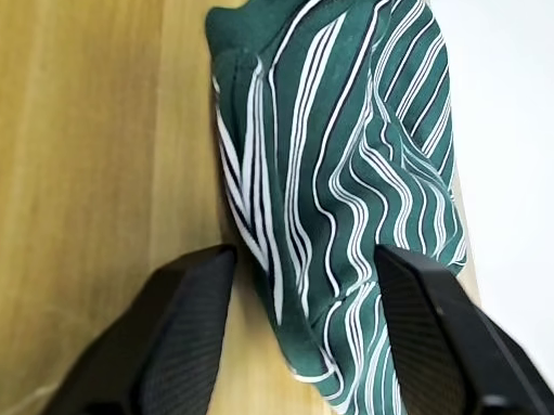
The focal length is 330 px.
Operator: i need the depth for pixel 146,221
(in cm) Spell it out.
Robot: Nine centimetres
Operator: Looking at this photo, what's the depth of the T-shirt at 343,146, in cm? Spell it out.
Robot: Fifteen centimetres
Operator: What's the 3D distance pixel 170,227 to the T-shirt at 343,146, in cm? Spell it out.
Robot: Nine centimetres
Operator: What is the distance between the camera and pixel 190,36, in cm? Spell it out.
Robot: Eleven centimetres
